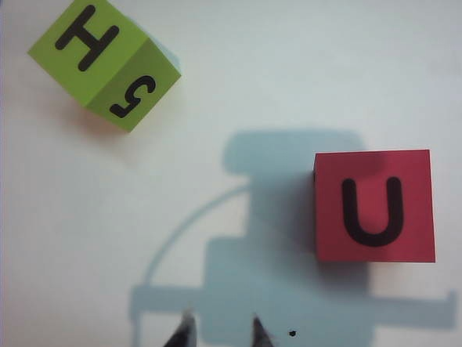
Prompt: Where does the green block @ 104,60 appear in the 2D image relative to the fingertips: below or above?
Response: above

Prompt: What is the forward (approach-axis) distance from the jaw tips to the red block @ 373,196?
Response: around 3.0 inches

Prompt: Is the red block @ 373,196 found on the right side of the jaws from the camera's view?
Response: yes

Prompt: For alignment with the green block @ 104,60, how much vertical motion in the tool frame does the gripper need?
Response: up: 1.6 inches

